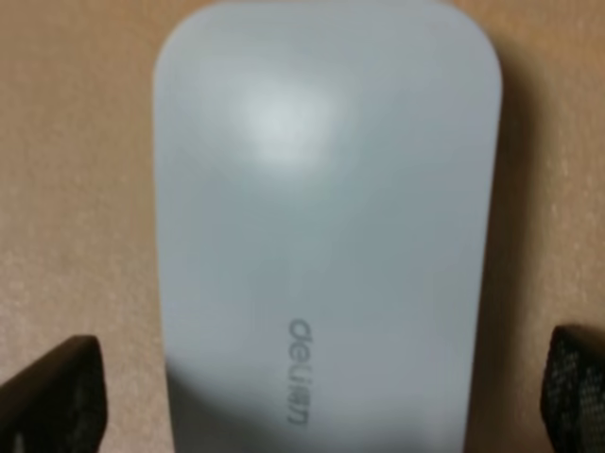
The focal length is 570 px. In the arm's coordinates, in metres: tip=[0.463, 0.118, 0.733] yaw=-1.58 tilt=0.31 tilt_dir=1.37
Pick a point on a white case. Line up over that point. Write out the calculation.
White case: at (321, 235)
Going straight down, the gripper lands at: (322, 375)
Error right in the picture ≈ 0.002 m
Error up in the picture ≈ 0.035 m
Picture right, in the arm's axes = (cos(yaw), sin(yaw)) = (cos(-1.58), sin(-1.58)) = (-0.009, -1.000)
Picture up, in the arm's axes = (-sin(yaw), cos(yaw)) = (1.000, -0.009)
Move = error right × picture right + error up × picture up = 0.002 × (-0.009, -1.000) + 0.035 × (1.000, -0.009) = (0.035, -0.002) m
Goal = tip + move = (0.463, 0.118) + (0.035, -0.002) = (0.498, 0.116) m
Length of the move = √(0.035² + (-0.002)²) = 0.035 m
Lined up before moving (within 0.02 m)? 0.035 ≥ 0.02, so no
